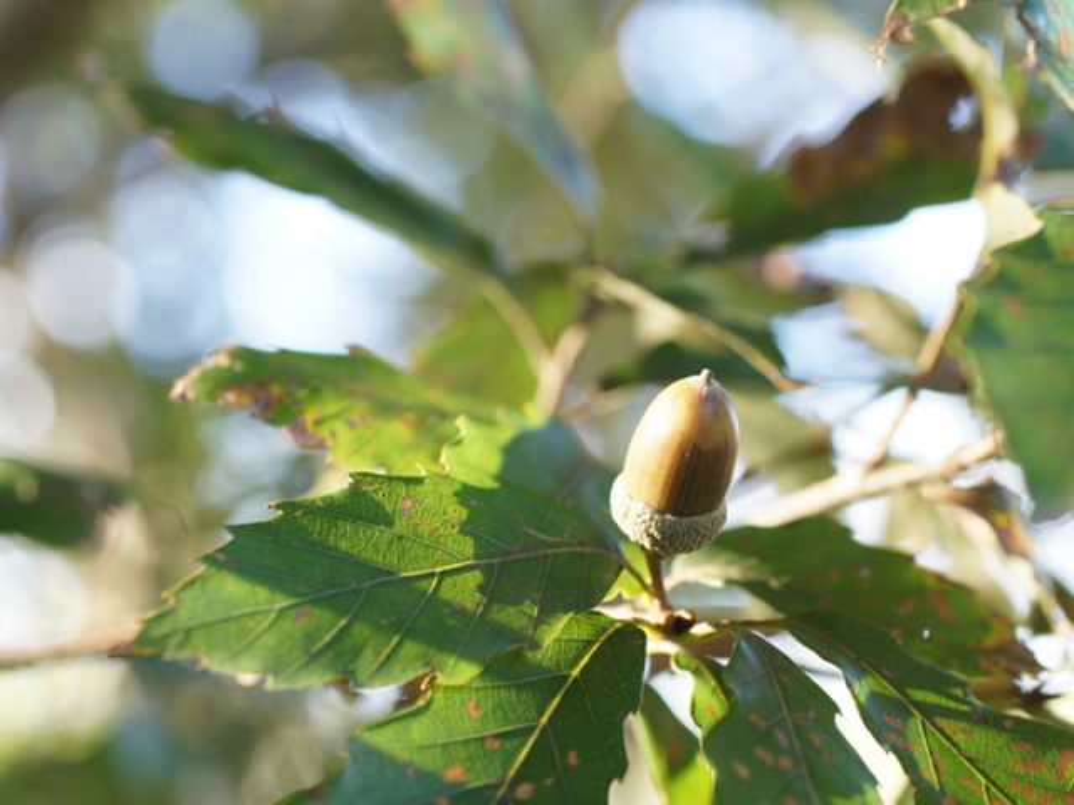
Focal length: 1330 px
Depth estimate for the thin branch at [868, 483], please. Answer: I'd estimate 8.0 in.
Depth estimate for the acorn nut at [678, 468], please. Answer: I'd estimate 5.7 in.
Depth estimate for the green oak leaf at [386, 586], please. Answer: I'd estimate 5.5 in.
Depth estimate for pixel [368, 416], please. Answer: I'd estimate 7.4 in.
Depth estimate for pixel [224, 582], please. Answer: I'd estimate 5.3 in.
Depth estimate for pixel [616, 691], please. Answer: I'd estimate 5.7 in.
